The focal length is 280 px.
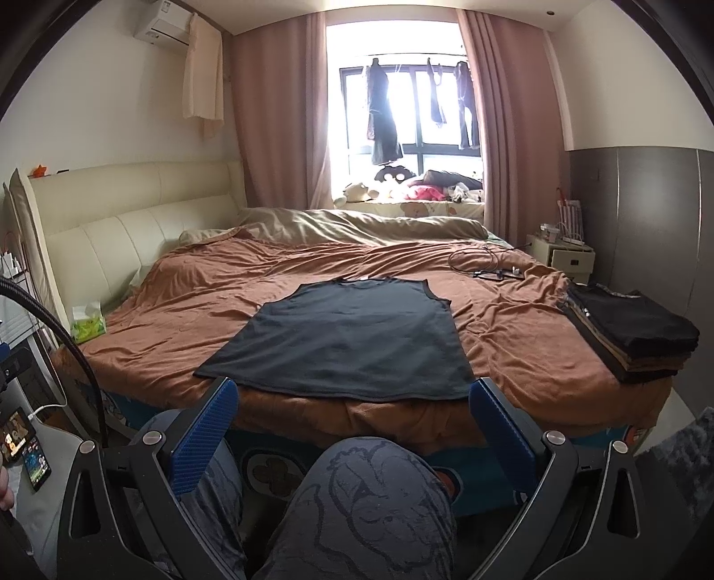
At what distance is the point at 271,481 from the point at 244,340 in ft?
0.87

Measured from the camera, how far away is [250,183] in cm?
177.0

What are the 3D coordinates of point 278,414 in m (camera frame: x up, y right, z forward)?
(-0.147, -0.097, 0.334)

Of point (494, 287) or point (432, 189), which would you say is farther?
point (432, 189)

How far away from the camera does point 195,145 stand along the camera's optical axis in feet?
4.59

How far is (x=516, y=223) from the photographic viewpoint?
1.61 metres

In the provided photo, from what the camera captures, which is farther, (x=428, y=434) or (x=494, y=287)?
(x=494, y=287)

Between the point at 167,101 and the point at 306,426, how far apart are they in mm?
1900

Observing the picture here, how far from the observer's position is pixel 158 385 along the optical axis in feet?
1.18

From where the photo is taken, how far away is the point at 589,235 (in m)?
1.41

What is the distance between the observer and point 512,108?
1355 millimetres

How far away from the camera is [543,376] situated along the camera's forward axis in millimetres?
341

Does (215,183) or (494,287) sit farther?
(215,183)

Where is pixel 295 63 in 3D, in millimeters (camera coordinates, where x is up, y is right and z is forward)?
(1629, -400, 1370)

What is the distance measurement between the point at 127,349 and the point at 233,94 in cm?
199.9

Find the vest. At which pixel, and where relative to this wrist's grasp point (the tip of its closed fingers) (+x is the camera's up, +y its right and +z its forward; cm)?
(348, 339), offset (-2.8, -1.0, 33.3)

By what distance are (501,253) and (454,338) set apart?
59.0 centimetres

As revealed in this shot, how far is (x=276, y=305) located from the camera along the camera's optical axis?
0.61 metres
